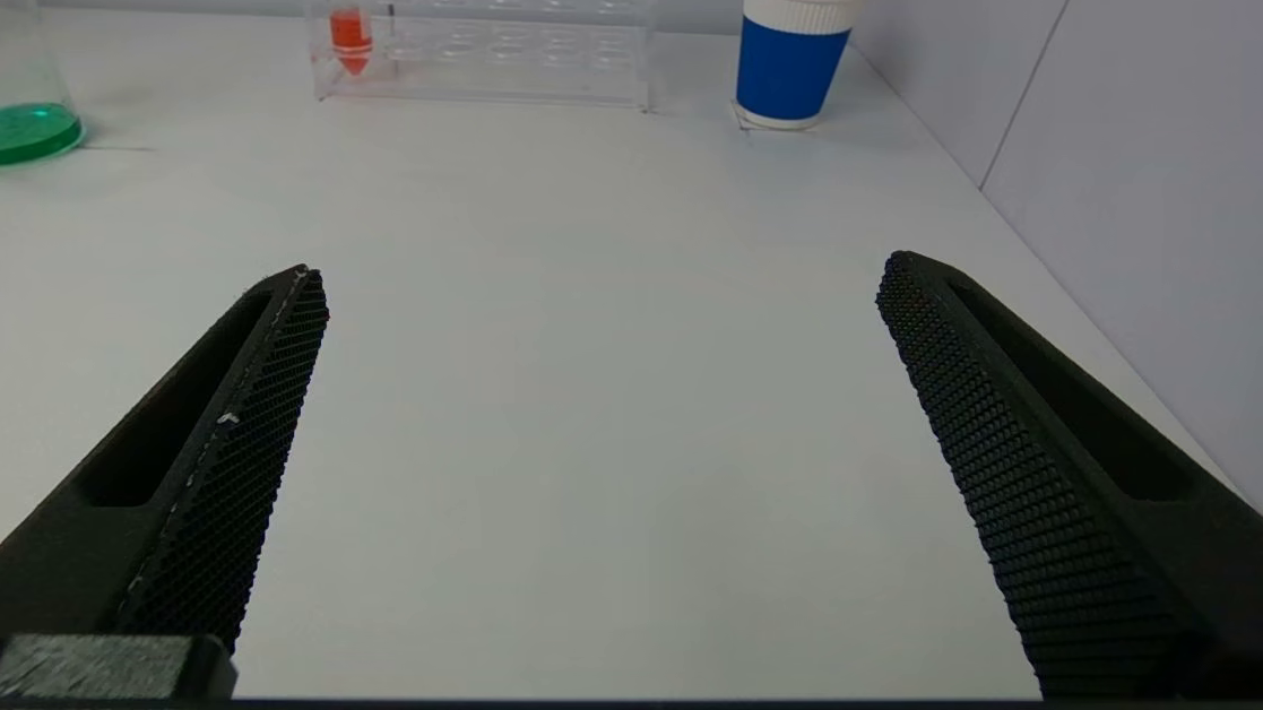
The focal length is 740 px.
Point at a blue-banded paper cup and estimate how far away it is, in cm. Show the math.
Position in the image: (794, 24)
Opposite edges: (741, 42), (843, 50)
Span in the image = sqrt((843 - 741)**2 + (50 - 42)**2) = 102 px
Real span ~ 6.4 cm
Distance from the camera = focal length * real span / span in the image = 740 * 6.4 / 102 = 46.4 cm
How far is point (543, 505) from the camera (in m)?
0.257
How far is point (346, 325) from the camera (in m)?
0.329
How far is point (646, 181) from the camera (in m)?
0.441
